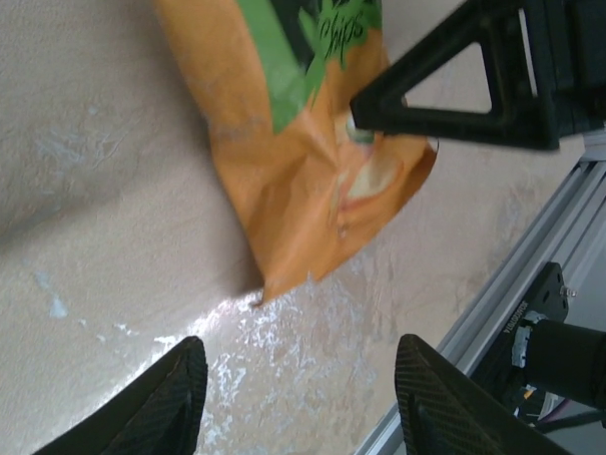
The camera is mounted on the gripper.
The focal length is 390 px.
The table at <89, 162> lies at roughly 14 cm from the camera.
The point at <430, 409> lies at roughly 8 cm from the camera.
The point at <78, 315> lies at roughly 15 cm from the camera.
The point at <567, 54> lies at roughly 13 cm from the camera.
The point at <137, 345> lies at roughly 16 cm from the camera.
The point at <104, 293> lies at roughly 15 cm from the camera.
